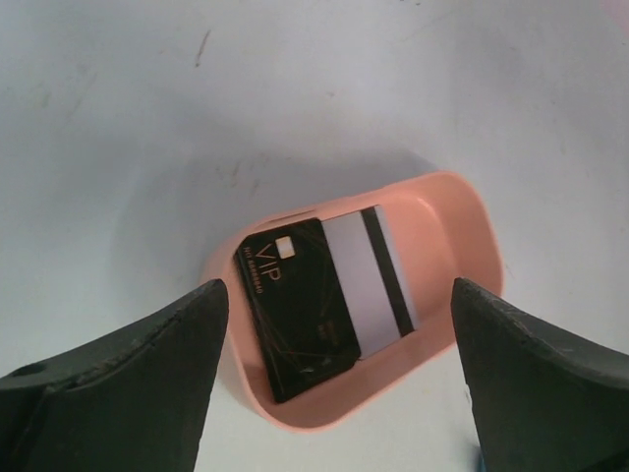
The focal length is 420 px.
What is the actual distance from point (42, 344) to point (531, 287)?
1.124 feet

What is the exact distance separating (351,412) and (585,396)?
138 mm

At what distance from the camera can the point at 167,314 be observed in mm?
112

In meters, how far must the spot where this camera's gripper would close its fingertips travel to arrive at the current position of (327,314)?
0.096

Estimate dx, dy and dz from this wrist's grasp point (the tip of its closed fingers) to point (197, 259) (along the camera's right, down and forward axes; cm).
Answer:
(-6.6, -0.7, 6.4)

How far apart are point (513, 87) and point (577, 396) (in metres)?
0.382

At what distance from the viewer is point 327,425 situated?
0.192 m

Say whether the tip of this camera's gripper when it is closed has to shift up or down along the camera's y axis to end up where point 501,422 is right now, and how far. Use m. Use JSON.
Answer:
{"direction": "down", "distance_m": 0.027}

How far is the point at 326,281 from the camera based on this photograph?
0.245 metres

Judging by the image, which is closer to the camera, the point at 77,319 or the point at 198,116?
the point at 77,319

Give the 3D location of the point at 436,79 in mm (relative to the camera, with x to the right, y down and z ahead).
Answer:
(97, -123, 326)

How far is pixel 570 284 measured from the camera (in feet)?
1.251

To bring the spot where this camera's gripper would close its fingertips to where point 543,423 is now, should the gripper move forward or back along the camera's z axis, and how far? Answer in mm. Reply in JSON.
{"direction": "back", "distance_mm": 71}

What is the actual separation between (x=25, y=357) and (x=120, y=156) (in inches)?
3.66

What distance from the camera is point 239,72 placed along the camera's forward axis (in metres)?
0.240

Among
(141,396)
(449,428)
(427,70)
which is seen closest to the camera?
(141,396)

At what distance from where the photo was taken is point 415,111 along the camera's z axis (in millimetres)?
307

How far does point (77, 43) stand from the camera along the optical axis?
0.200m

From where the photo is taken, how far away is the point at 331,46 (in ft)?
0.907

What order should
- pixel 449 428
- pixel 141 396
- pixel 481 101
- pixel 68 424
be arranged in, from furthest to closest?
1. pixel 481 101
2. pixel 449 428
3. pixel 141 396
4. pixel 68 424

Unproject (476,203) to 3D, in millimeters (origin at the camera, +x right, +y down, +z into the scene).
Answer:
(110, -22, 278)

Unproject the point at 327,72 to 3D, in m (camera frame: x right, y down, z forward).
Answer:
(0.009, -0.105, 0.271)

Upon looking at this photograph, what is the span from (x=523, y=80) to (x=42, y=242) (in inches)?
16.00

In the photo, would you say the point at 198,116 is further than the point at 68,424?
Yes

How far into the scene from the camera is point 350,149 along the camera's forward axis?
0.891ft

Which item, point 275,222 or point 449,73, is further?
point 449,73

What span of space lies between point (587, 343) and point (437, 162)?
0.242 m
